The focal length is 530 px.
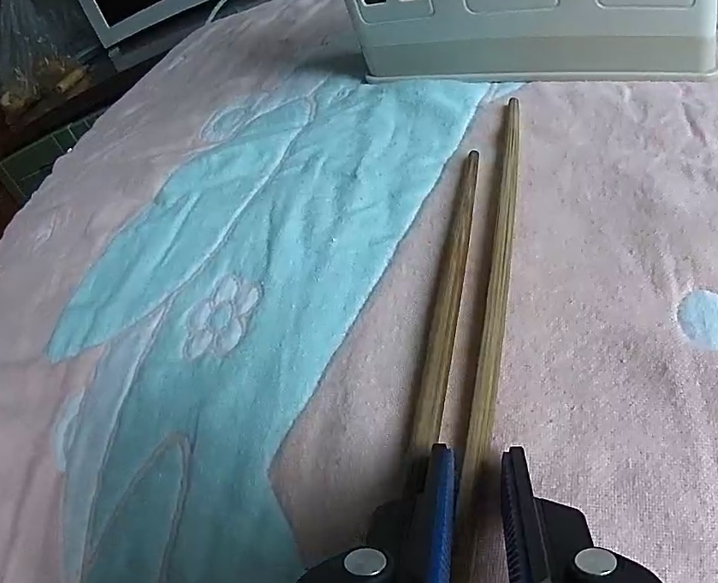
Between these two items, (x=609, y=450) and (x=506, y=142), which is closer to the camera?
(x=609, y=450)

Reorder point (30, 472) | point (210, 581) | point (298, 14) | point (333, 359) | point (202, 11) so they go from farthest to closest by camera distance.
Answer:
point (202, 11), point (298, 14), point (30, 472), point (333, 359), point (210, 581)

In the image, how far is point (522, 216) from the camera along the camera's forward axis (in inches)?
6.98

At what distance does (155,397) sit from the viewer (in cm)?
19.0

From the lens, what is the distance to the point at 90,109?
815 millimetres

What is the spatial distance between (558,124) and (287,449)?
0.166 meters

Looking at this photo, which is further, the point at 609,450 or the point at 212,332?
the point at 212,332

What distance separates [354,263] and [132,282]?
0.406 ft

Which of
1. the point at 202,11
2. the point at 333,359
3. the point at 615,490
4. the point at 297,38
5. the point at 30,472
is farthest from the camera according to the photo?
the point at 202,11

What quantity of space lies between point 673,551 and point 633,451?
2.8cm

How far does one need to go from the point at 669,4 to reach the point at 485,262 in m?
0.151

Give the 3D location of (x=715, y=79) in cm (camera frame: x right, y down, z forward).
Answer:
(16.0, -10.6, 19.2)

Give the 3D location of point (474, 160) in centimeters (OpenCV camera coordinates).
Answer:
(4.5, -5.4, 20.6)

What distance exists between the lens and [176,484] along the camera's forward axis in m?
0.161

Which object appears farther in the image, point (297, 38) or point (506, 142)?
point (297, 38)

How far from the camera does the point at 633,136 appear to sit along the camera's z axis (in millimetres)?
184

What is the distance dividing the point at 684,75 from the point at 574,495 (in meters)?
0.202

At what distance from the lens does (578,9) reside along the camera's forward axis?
20.0 centimetres

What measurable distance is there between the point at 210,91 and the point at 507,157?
0.926ft

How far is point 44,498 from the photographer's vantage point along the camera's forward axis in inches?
7.09

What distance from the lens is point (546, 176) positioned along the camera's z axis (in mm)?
186

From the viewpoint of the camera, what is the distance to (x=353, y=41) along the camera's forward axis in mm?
355

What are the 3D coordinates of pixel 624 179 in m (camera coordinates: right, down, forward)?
(0.094, -0.042, 0.170)
